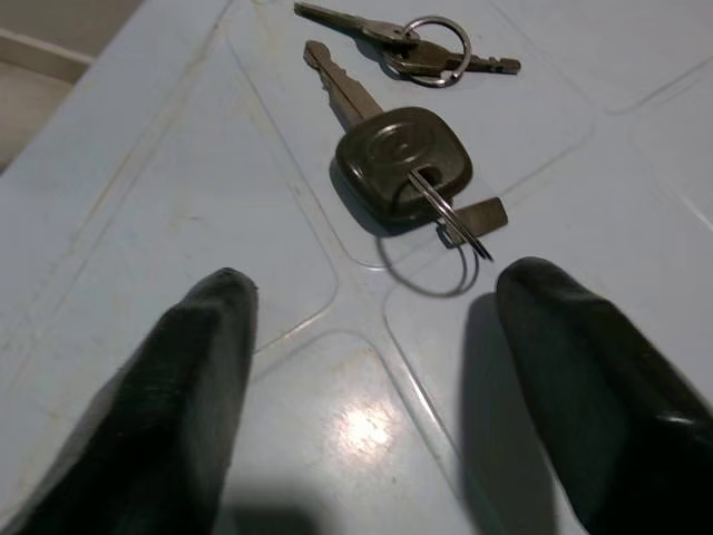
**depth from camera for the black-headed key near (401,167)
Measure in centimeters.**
Maybe 11.4 centimeters.

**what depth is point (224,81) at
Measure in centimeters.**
Roughly 13.4 centimeters.

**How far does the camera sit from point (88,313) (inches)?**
4.0 inches from the camera.

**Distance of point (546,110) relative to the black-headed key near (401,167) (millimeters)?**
That's roughly 66 millimeters.

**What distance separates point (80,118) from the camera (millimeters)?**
Approximately 121 millimeters.

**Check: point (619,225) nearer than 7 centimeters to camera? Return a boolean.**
False

